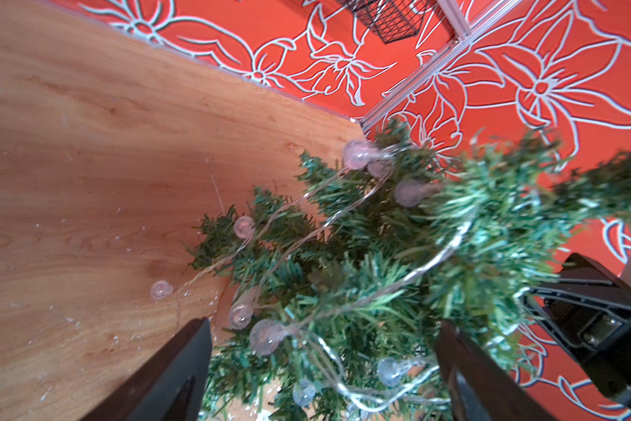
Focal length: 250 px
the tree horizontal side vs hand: right
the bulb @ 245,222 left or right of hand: left
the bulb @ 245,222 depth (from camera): 20.8 cm
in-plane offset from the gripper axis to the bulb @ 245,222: left: 6.6 cm, down: 2.9 cm
